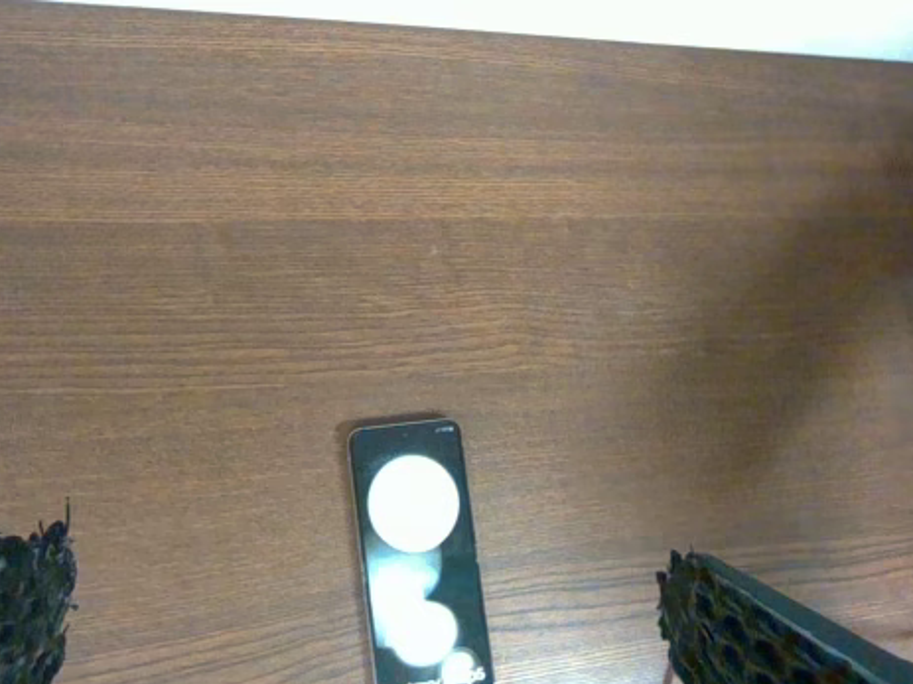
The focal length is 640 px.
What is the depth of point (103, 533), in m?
0.349
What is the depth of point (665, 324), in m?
0.458
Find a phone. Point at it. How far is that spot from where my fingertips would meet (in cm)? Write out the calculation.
Where the fingertips would meet: pixel (373, 582), depth: about 9.5 cm
Phone: pixel (415, 525), depth: about 38.3 cm
Forward = object depth - fingertip depth = 38.3 - 9.5 = 28.8 cm
Right of the fingertips: about 2.2 cm
Down from the fingertips: about 6.7 cm
Distance = sqrt(forward^2 + right^2 + down^2) = sqrt(28.8^2 + 2.2^2 + 6.7^2) = 29.7 cm
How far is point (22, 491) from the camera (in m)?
0.344
